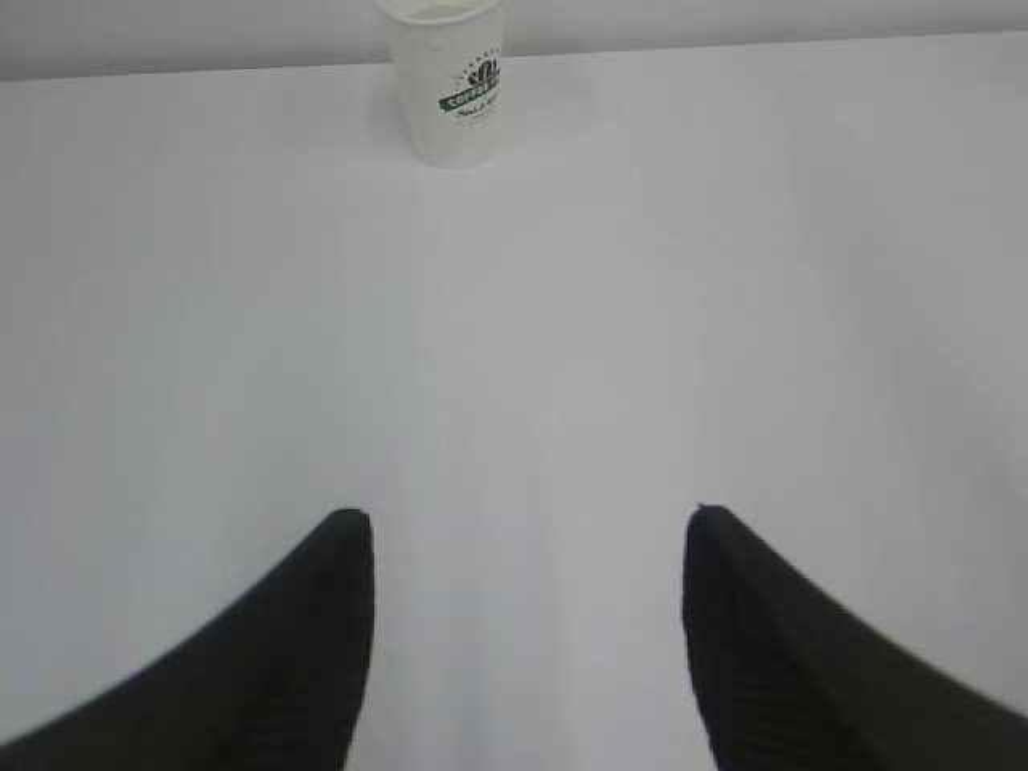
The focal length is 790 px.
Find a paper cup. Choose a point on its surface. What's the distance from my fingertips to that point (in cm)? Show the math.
Where the fingertips would meet: pixel (528, 567), depth: about 12.0 cm
Paper cup: pixel (452, 89), depth: about 49.1 cm
Ahead = object depth - fingertip depth = 49.1 - 12.0 = 37.1 cm
Right of the fingertips: about -4.1 cm
Down from the fingertips: about -19.9 cm
Total distance = sqrt(ahead^2 + right^2 + down^2) = sqrt(37.1^2 + (-4.1)^2 + (-19.9)^2) = 42.3 cm
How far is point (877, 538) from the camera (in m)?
0.373
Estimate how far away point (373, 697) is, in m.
0.330
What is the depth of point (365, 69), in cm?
63.2
